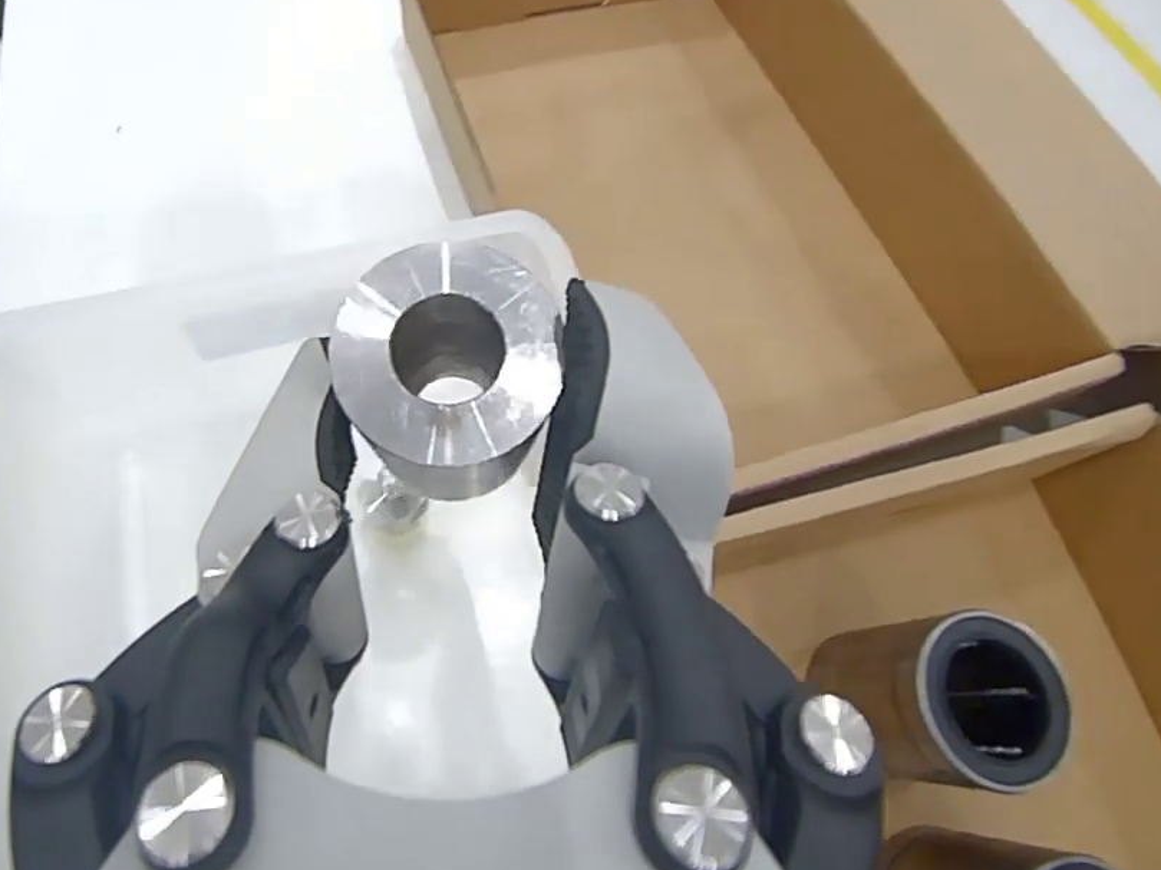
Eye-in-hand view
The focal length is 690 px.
The breadth of the metal bushing @ (444, 338) is about 3.9 cm.
The range from the camera to the metal bushing @ (444, 338) is 12.4 cm.
